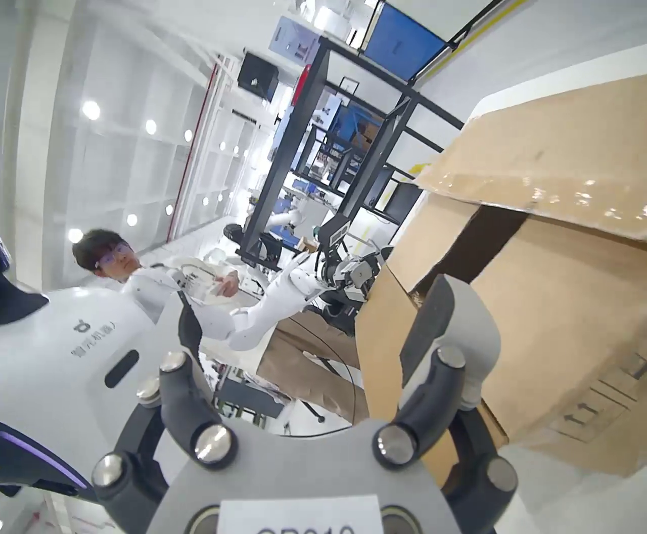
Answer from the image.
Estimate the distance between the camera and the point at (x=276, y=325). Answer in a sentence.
Measured from the camera, the point at (x=276, y=325) is 95.3 centimetres away.
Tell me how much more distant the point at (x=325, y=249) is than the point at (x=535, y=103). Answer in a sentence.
Behind the point at (x=535, y=103), at a greater camera distance, sits the point at (x=325, y=249), by 26.5 centimetres.
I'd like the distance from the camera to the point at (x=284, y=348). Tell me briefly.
The point at (x=284, y=348) sits 92.2 centimetres from the camera.
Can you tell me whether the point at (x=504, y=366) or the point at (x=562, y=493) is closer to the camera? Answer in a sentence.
Depth-wise, of the point at (x=504, y=366) and the point at (x=562, y=493), the nearer is the point at (x=504, y=366).
